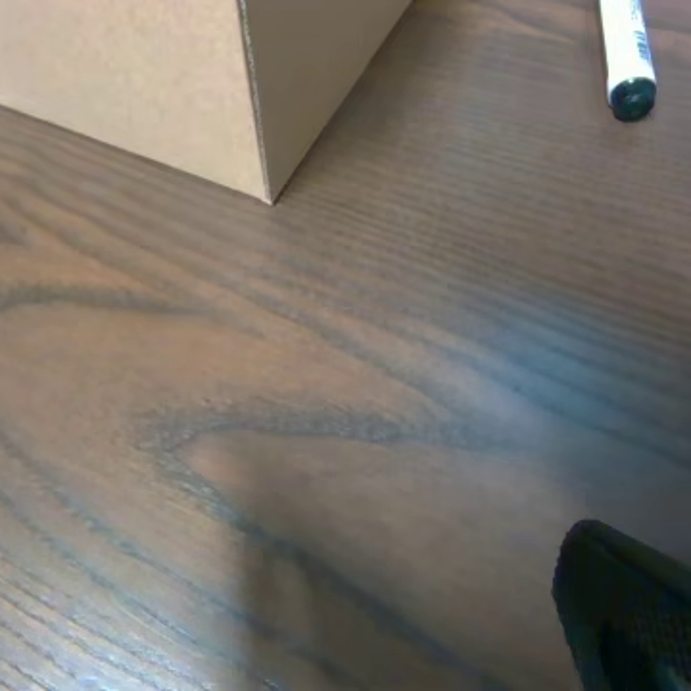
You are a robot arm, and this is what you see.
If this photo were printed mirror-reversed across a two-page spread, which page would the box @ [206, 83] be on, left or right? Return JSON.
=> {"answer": "right"}
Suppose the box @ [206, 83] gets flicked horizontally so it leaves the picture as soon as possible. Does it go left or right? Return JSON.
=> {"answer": "left"}
